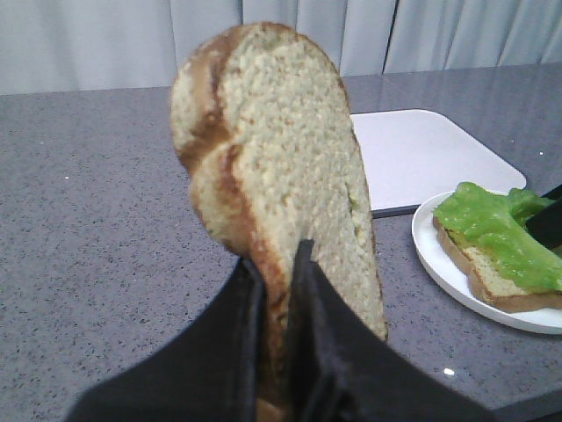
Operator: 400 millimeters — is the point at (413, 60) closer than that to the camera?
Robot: No.
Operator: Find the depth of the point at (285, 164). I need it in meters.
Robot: Roughly 0.127 meters.
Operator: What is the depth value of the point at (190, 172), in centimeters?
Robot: 11.9 centimeters.
